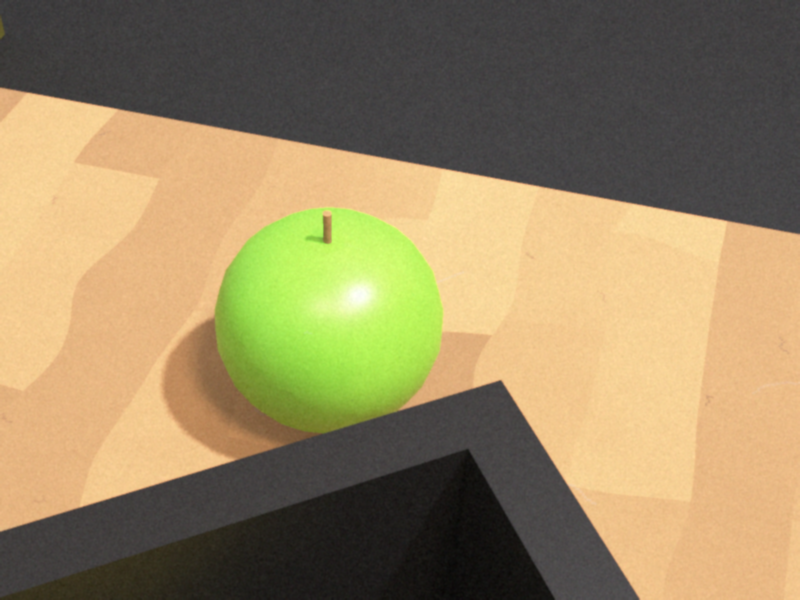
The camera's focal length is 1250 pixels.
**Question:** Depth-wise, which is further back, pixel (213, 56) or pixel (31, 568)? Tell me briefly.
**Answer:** Pixel (213, 56), I'd say.

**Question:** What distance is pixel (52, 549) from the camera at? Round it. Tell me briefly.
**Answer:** Around 8 in.

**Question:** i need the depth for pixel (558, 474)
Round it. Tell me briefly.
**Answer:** Estimated at 8 in.

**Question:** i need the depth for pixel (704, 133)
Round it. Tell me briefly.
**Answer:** Maybe 60 in.

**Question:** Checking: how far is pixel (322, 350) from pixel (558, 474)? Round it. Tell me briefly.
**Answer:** Somewhere around 5 in.

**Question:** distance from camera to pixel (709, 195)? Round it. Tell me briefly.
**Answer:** Roughly 57 in from the viewpoint.

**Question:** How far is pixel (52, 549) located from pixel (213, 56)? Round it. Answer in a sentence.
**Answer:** That's roughly 58 in.

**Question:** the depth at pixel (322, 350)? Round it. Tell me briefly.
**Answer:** Somewhere near 13 in.

